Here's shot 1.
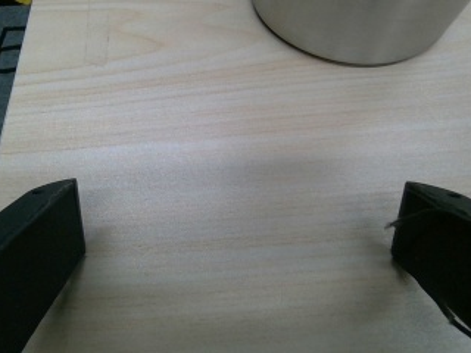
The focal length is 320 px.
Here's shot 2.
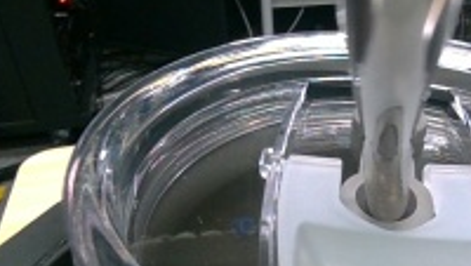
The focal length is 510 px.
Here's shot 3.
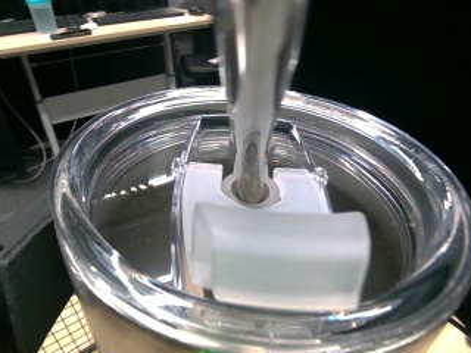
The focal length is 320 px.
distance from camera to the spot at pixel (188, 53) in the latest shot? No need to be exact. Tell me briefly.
217cm from the camera.

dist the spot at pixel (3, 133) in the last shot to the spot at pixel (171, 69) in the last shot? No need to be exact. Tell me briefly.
95cm

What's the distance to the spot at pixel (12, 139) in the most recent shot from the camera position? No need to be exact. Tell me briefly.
That's 143cm.

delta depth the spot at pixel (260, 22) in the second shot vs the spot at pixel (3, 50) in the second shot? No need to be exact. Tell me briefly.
That's about 48cm.

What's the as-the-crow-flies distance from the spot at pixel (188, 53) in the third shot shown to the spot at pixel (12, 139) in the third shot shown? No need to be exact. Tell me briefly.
~123cm

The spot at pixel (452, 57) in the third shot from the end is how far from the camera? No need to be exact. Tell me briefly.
That's 14cm.

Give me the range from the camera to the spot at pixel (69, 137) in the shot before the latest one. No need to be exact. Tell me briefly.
Approximately 171cm.

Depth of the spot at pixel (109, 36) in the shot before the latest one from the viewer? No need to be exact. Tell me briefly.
Maybe 217cm.

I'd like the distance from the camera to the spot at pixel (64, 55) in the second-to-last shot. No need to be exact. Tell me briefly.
Estimated at 172cm.

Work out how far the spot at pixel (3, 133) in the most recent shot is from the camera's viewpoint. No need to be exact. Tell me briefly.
It's roughly 141cm from the lens.

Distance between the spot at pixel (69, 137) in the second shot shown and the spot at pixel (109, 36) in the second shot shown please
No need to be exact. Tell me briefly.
Looks like 61cm.

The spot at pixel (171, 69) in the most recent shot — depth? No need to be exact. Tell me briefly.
Approximately 189cm.

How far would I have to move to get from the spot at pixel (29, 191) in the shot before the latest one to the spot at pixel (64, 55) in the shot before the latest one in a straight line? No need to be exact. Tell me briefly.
Close to 139cm.

